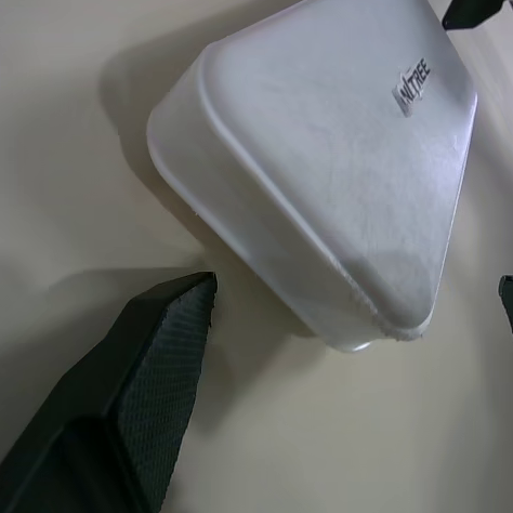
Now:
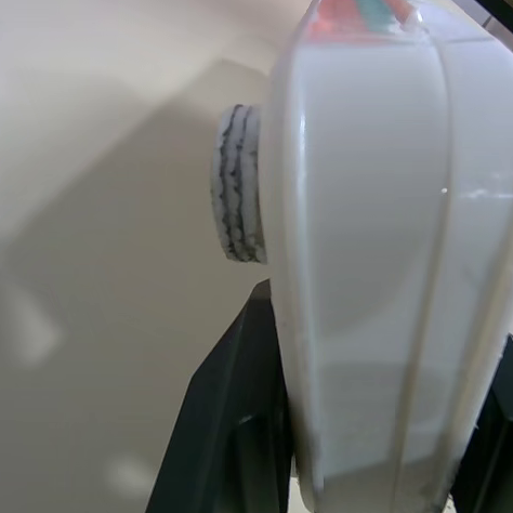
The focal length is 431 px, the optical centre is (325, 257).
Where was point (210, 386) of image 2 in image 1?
on the gripper
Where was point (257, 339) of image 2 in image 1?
on the gripper
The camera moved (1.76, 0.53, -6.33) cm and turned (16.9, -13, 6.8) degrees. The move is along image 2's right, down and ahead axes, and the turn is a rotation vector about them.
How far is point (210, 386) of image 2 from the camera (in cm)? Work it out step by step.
Same point in image 1: it moves with the camera, so can't triangulate
Estimated depth ≈ 6.2 cm
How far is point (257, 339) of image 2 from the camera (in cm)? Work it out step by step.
Same point in image 1: it moves with the camera, so can't triangulate
Estimated depth ≈ 6.9 cm
